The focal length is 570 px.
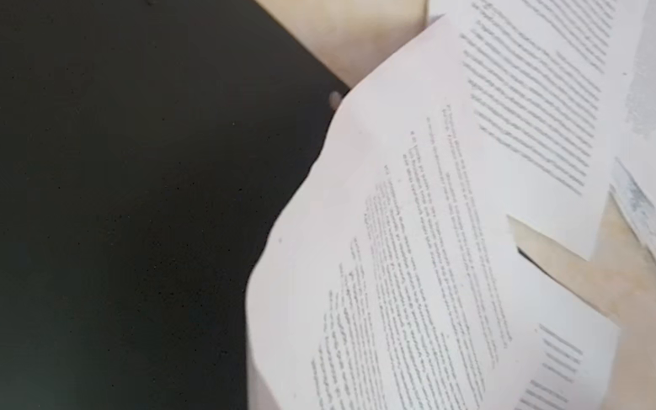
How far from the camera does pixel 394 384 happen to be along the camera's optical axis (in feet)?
0.921

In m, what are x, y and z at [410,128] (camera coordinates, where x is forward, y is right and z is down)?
(0.295, 0.039, -0.035)

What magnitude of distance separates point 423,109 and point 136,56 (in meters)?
0.156

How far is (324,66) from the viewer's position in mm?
256

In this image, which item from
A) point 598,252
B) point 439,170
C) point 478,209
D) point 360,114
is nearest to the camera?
point 360,114

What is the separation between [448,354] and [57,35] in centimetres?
24.0

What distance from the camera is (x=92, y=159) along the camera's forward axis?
0.615 feet

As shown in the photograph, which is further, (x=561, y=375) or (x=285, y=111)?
(x=561, y=375)

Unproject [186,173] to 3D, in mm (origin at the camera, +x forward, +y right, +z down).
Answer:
(211, -55, -11)

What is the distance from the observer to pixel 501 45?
1.158ft

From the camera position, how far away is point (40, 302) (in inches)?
6.91

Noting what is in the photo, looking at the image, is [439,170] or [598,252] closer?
[439,170]

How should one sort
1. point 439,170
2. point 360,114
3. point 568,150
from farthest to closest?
1. point 568,150
2. point 439,170
3. point 360,114

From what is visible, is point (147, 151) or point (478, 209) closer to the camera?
point (147, 151)

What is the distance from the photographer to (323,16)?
263 mm

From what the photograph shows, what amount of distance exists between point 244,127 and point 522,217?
209 millimetres

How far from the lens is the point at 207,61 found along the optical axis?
21.7cm

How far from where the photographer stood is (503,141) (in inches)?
13.94

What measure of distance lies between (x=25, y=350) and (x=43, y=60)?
0.089 meters

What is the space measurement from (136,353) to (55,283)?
0.126ft

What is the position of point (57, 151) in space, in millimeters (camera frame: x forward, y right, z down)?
(180, -91, -17)

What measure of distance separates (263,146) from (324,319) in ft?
0.245

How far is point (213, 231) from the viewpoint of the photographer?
0.716 ft
